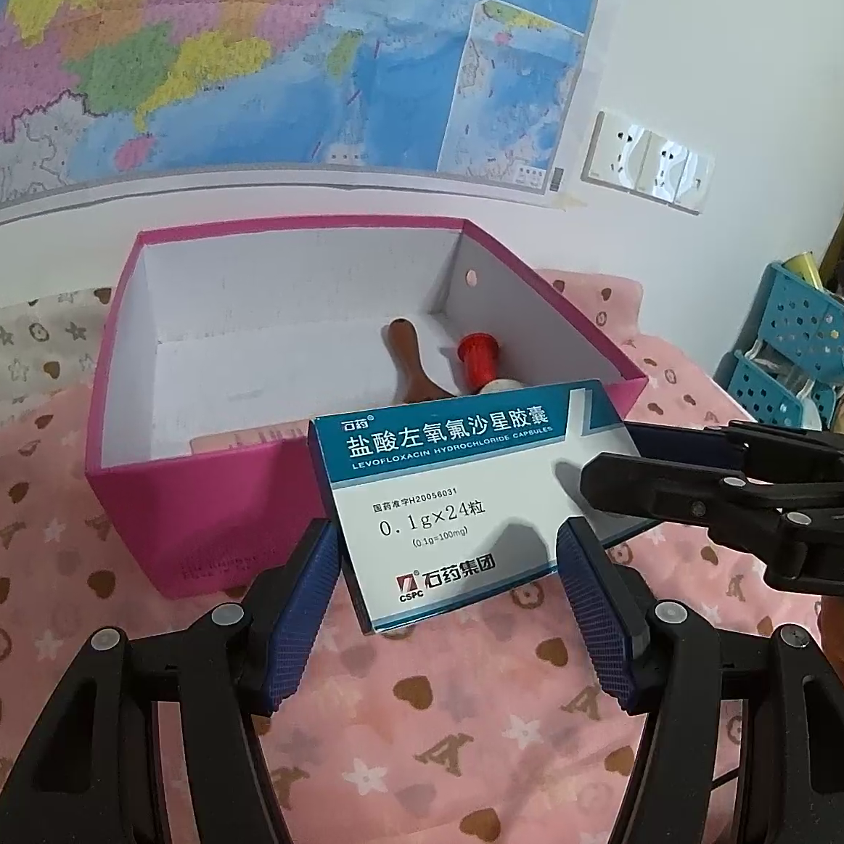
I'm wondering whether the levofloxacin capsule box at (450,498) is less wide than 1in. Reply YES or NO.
NO
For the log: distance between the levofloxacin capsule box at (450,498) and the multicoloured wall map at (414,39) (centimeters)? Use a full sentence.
From the levofloxacin capsule box at (450,498) to the multicoloured wall map at (414,39) it is 37.3cm.
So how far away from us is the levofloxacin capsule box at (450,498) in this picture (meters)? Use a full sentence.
In camera coordinates, the levofloxacin capsule box at (450,498) has a depth of 0.127m.
